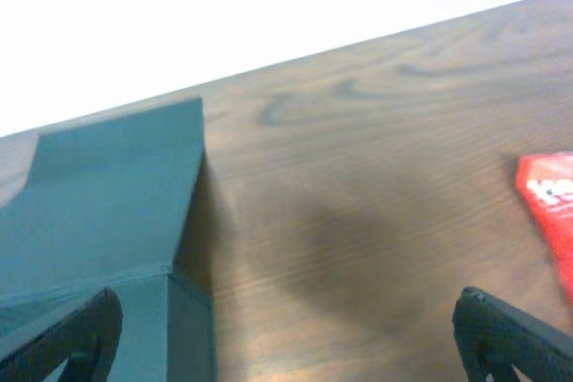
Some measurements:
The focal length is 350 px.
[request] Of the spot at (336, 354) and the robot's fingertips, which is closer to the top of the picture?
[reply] the robot's fingertips
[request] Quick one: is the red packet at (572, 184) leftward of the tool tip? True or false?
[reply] false
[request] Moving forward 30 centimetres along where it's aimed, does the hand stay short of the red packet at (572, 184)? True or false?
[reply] false
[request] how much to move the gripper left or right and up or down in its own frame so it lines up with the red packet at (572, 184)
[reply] right by 22.0 centimetres, then down by 3.4 centimetres
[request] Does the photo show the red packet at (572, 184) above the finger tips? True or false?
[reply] true
